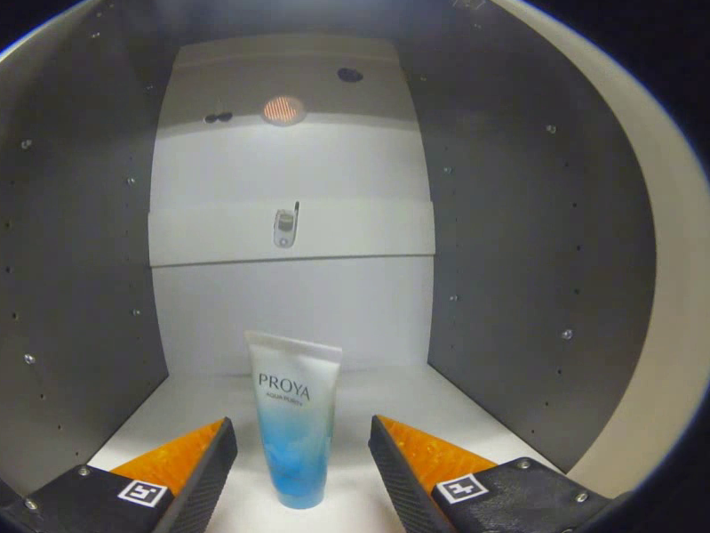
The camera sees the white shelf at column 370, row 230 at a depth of 342 millimeters.
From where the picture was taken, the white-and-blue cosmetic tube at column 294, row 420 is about 108 millimeters away.
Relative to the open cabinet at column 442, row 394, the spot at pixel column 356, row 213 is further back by 61 millimeters.
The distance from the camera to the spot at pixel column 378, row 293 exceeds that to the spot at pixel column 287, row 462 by 236 millimeters.
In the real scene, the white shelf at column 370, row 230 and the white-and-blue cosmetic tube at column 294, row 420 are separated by 269 millimeters, point to point.
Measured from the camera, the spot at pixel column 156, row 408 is 211 millimeters away.
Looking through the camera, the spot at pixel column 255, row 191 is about 314 millimeters away.
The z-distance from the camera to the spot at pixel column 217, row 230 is 303 millimeters.
